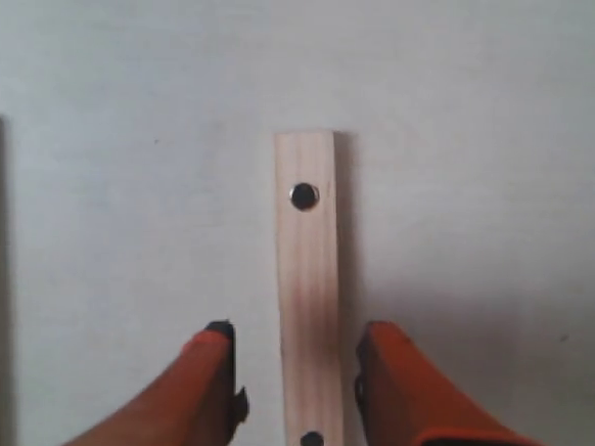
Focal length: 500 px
how far do my fingers have to go to hit the slat at (307, 234), each way
Use m. Answer in a sentence.

Along the gripper's own axes, the slat at (307, 234) is offset from the fingertips by 0.002 metres to the right, 0.020 metres up and 0.030 metres forward.

